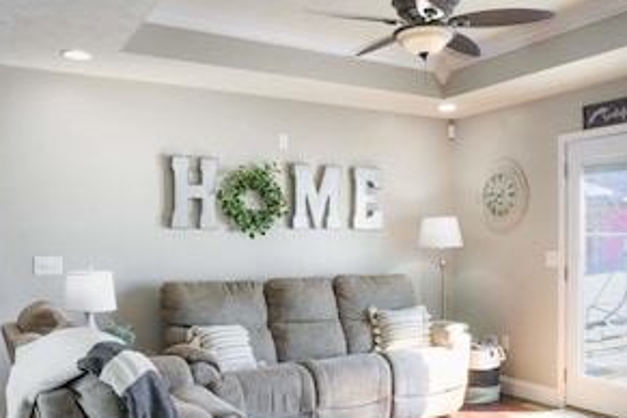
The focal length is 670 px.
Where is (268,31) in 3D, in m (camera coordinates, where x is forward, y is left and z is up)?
(4.69, 0.31, 1.26)

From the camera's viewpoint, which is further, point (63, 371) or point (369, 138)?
point (369, 138)

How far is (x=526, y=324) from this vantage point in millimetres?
5446

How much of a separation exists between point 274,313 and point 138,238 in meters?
1.13

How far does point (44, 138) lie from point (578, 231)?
3.94m

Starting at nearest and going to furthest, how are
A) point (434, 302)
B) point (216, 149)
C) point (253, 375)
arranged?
point (253, 375)
point (216, 149)
point (434, 302)

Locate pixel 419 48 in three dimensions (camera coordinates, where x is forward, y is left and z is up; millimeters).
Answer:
(3429, -560, 844)

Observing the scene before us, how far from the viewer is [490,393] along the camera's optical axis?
5324 millimetres

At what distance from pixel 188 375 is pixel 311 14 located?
2.36 metres

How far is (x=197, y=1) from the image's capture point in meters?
4.17

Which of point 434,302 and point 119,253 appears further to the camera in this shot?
point 434,302

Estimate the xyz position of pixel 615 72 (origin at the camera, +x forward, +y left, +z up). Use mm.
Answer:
(4450, -2100, 952)

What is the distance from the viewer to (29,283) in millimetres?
4609

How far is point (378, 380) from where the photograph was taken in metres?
4.65

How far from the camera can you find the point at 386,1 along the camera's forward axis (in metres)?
4.09

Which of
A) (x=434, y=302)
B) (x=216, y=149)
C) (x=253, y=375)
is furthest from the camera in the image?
(x=434, y=302)

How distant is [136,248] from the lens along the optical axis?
4940 millimetres

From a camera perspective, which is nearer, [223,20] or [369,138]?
[223,20]

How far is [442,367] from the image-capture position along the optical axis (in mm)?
4914

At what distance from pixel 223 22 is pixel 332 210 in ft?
6.09

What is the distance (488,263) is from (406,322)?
1180 millimetres

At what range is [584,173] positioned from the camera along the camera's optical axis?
16.2 feet

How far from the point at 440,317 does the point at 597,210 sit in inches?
74.1
